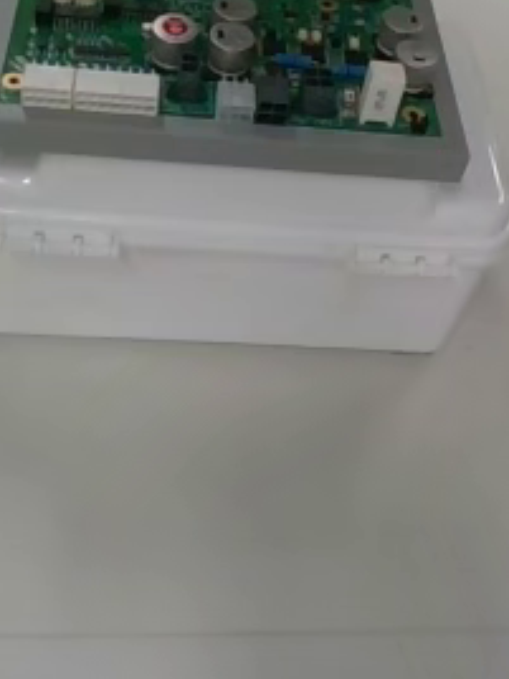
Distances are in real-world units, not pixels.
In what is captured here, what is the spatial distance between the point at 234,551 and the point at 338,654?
2.34 inches

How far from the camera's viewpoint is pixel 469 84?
1.536 feet

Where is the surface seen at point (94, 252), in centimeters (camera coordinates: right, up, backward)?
(-6.5, 3.7, -41.5)

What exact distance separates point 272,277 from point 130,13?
0.130 meters

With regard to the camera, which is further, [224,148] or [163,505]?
[163,505]

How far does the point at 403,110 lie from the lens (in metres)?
0.399

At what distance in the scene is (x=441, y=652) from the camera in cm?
42.4

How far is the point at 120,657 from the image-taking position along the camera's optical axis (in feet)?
1.340

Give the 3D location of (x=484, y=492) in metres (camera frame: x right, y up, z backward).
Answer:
(0.107, -0.070, -0.468)

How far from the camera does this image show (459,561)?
0.448m

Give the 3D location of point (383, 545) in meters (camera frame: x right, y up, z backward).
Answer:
(0.057, -0.089, -0.447)

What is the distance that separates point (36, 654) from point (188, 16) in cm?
26.3

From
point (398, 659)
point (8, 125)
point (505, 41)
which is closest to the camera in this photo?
point (8, 125)

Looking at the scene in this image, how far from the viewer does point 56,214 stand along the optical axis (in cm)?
40.1

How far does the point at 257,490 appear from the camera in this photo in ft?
1.492

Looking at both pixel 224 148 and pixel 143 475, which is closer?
pixel 224 148

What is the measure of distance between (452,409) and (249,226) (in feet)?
0.507

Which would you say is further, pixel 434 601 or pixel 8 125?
pixel 434 601

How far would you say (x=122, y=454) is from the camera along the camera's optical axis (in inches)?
17.96

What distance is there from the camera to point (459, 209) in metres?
0.415

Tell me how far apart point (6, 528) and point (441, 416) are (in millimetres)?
204

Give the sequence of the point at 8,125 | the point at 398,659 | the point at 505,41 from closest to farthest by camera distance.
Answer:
the point at 8,125
the point at 398,659
the point at 505,41

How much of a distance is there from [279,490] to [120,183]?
0.506 ft
